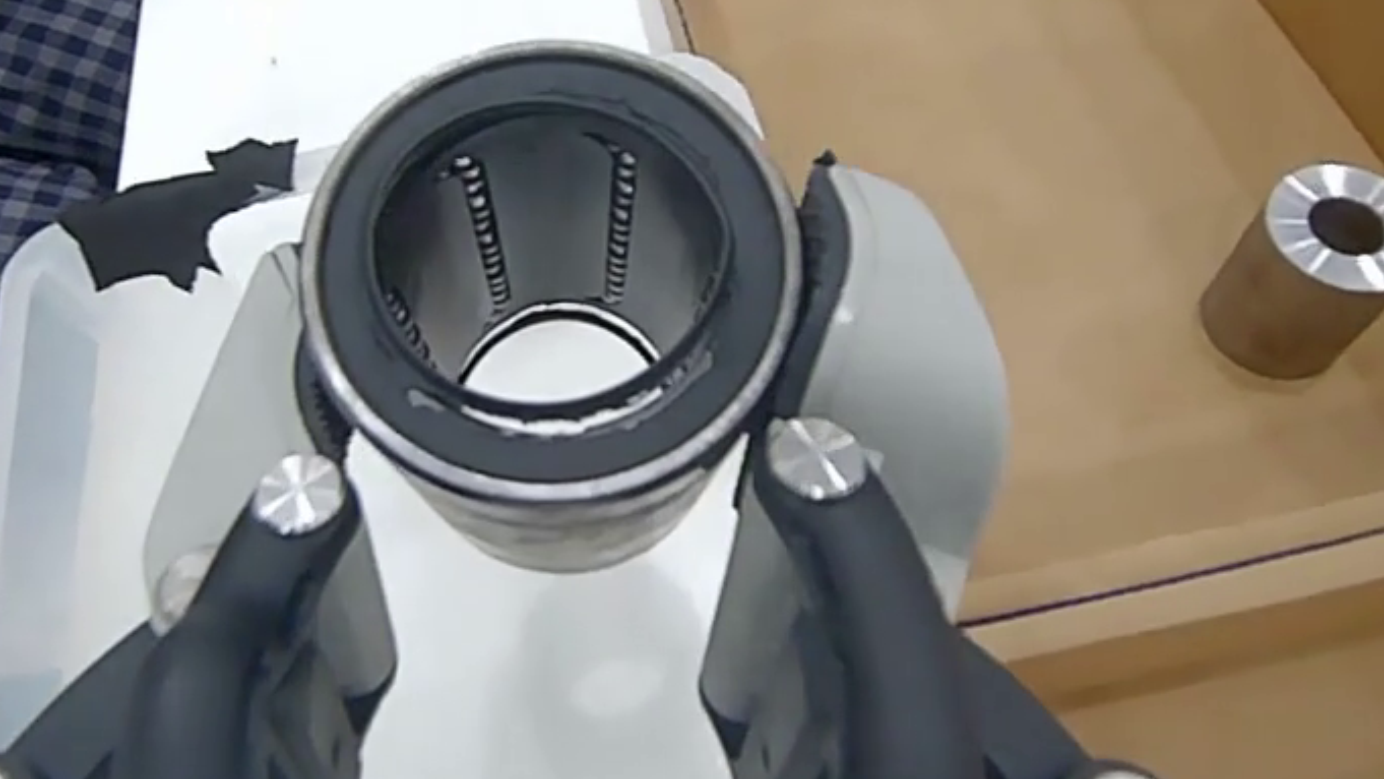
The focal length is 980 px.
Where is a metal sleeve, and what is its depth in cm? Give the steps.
Location: (541, 497)
Endpoints: (388, 458), (728, 103)
Size in pixels = √((728 - 388)² + (458 - 103)²) = 492 px
Actual size ≈ 5.4 cm
Depth = focal length × actual size / size in pixels = 980 × 5.4 / 492 = 10.8 cm
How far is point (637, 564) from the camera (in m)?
0.28
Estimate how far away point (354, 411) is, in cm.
10.0
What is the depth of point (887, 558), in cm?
8.1
